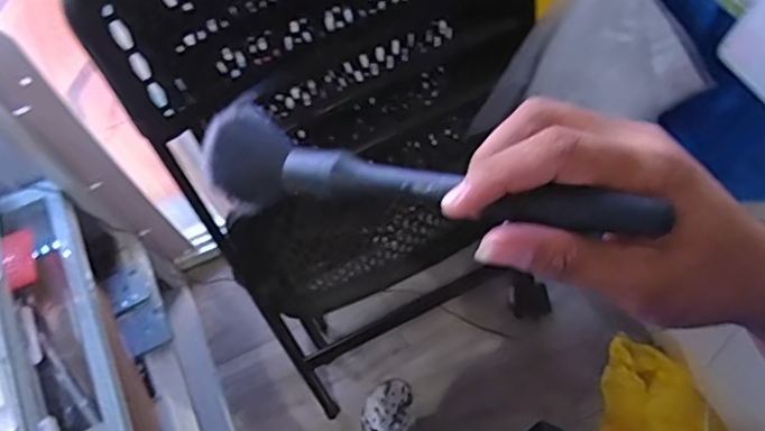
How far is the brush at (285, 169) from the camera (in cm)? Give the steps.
Opposite edges: (205, 129), (668, 233)
Real size parallel to the image plane ≈ 21.6 cm
Apparent size = √((668 − 205)² + (233 − 129)²) = 475 px
Focal length ≈ 630 px
Depth = focal length × real size ÷ apparent size = 630 × 21.6 ÷ 475 = 28.6 cm
